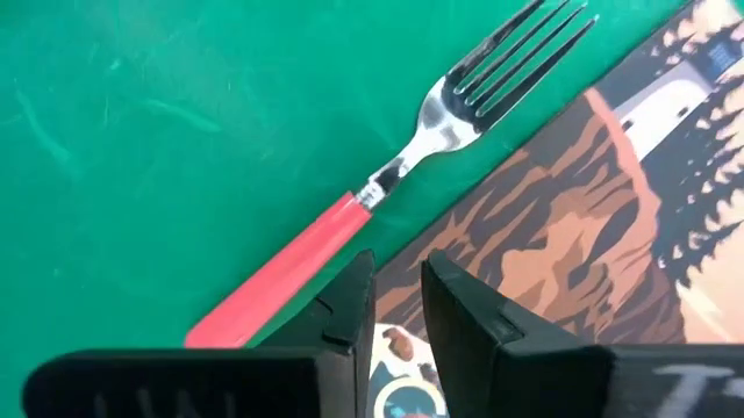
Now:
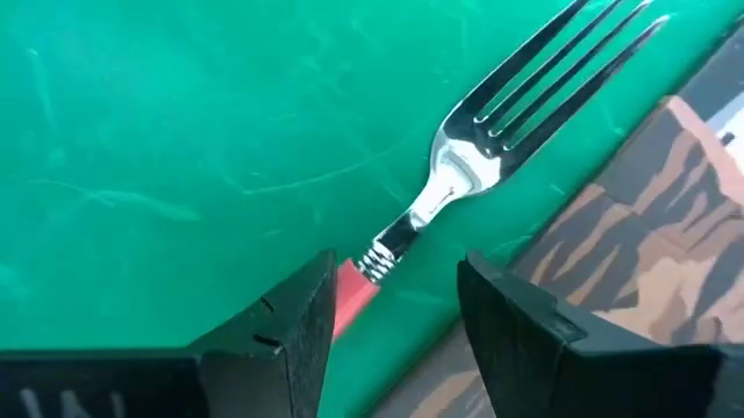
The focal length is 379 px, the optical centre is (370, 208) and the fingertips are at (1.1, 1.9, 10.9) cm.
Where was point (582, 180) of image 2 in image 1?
[518, 146]
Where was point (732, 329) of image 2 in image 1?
[616, 273]
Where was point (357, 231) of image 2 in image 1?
[355, 162]
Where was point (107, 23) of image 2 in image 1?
out of view
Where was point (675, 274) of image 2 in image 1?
[577, 226]
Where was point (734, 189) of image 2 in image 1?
[628, 165]
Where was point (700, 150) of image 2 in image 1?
[606, 131]
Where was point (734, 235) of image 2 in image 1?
[625, 200]
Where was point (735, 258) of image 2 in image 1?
[625, 218]
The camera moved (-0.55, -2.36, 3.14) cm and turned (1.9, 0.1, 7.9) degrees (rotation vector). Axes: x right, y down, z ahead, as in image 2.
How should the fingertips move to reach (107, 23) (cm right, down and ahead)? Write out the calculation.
Match in image 1: out of view, so can't triangulate
Depth by eye ~ 12.0 cm
Right of the camera = (x - centre x) * depth / focal length = (107 - 370) * 12.0 / 379 = -8.3 cm
Down from the camera = (y - centre y) * depth / focal length = (23 - 208) * 12.0 / 379 = -5.9 cm
Offset = (right, down, depth) - fingertips = (-8.3, -5.9, 12.0) - (1.1, 1.9, 10.9) = (-9.4, -7.8, 1.1) cm
Between the fingers? no
